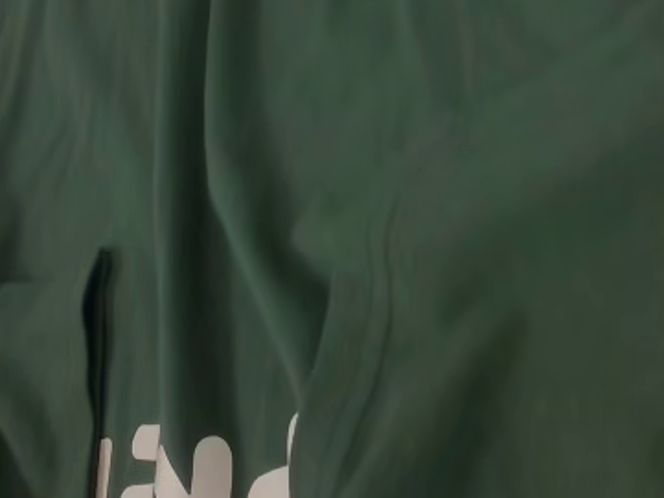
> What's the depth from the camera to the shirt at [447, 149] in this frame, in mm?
309 millimeters.
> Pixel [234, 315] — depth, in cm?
36.1 centimeters.
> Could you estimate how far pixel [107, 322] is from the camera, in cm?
42.1 centimeters.
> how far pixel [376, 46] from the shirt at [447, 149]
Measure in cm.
5.9 centimeters.
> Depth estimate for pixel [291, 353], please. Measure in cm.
32.2 centimeters.
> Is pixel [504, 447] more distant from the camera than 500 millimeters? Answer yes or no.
No.
